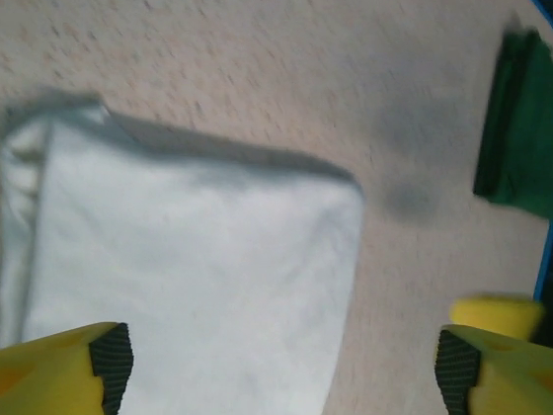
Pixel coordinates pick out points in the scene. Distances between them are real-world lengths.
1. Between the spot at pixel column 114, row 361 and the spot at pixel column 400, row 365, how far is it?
Approximately 41 centimetres
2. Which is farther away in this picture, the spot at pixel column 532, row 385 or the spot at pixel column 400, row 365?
The spot at pixel column 400, row 365
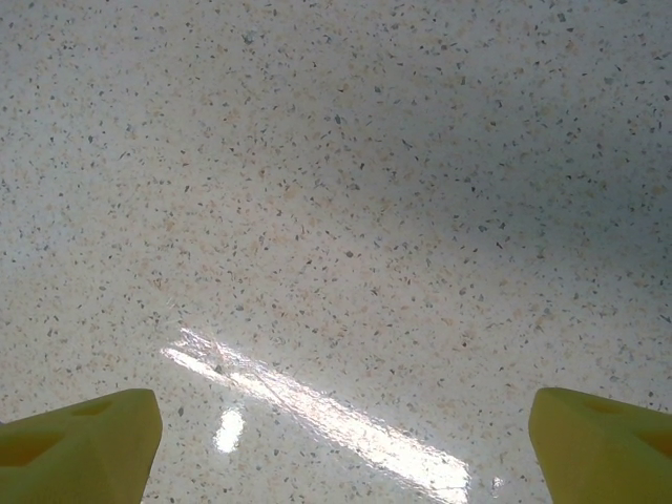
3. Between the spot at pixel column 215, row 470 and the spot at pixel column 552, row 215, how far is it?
Approximately 23 centimetres
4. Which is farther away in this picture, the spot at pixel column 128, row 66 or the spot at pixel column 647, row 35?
The spot at pixel column 128, row 66
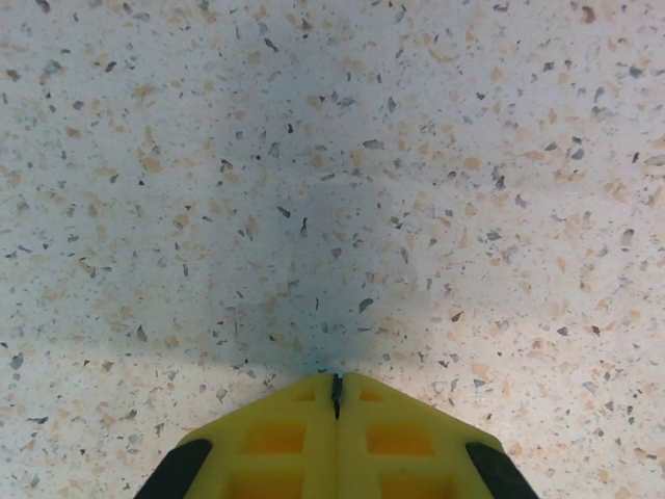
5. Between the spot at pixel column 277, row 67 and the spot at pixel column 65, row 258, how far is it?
Approximately 7 centimetres
